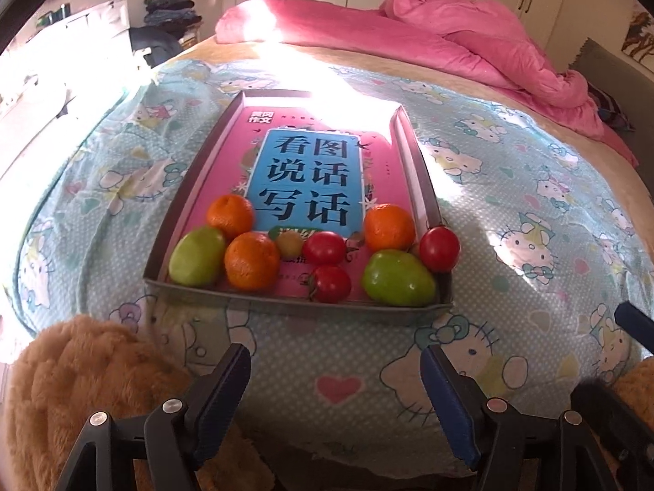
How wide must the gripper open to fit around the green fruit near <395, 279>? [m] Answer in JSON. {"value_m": 0.051}
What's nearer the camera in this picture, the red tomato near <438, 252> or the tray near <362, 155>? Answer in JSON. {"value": "red tomato"}
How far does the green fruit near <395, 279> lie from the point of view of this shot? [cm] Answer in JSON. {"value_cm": 18.0}
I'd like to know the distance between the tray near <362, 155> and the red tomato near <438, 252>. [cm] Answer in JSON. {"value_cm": 17.3}
